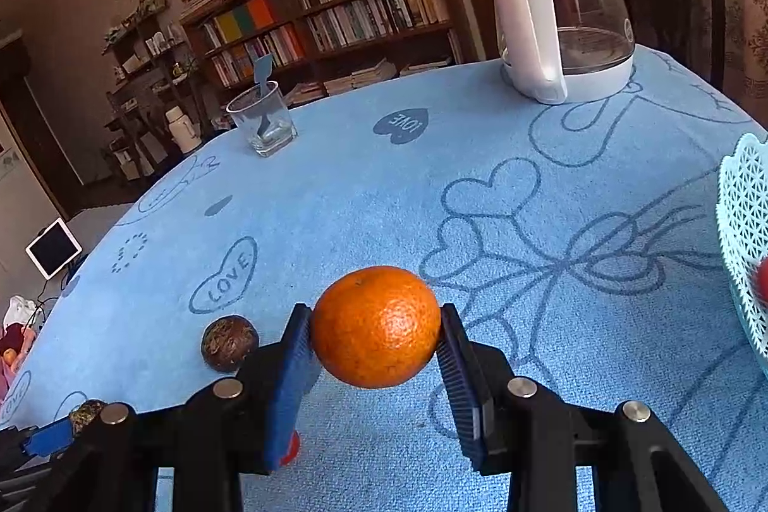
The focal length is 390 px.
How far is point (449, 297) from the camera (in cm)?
21.5
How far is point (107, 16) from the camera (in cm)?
243.9
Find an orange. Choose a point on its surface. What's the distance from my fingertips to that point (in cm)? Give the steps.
Where the fingertips would meet: at (374, 324), depth ≈ 12.9 cm
Orange: at (377, 318), depth ≈ 10.1 cm
Ahead = object depth − fingertip depth = 10.1 − 12.9 = -2.8 cm
Right of the fingertips ≈ 0.0 cm
Down from the fingertips ≈ -1.0 cm
Distance = √(ahead² + right² + down²) = √((-2.8)² + 0.0² + (-1.0)²) = 3.0 cm
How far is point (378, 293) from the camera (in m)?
0.11
